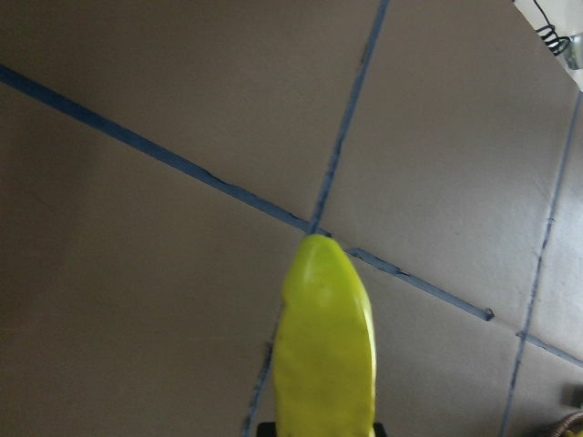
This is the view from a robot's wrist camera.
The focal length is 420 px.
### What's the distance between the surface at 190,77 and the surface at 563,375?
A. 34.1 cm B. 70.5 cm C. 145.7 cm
B

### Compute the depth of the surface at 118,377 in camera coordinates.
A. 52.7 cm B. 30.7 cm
B

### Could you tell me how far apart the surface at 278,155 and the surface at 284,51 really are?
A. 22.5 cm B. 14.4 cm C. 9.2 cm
C

